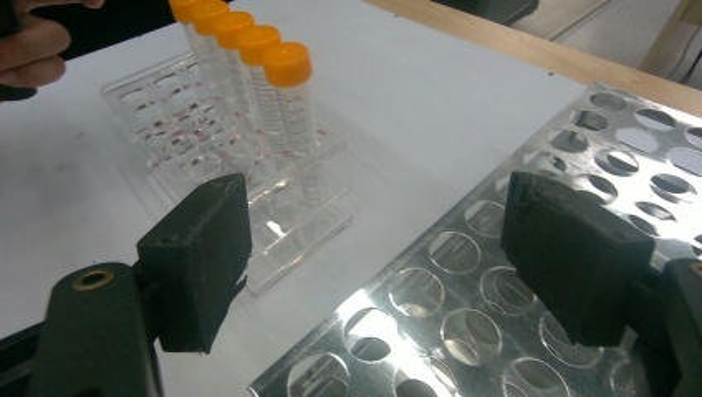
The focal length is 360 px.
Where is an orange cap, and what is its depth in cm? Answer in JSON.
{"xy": [259, 37], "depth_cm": 16.4}
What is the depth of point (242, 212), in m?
0.098
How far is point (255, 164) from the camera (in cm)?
18.7
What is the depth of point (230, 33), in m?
0.174
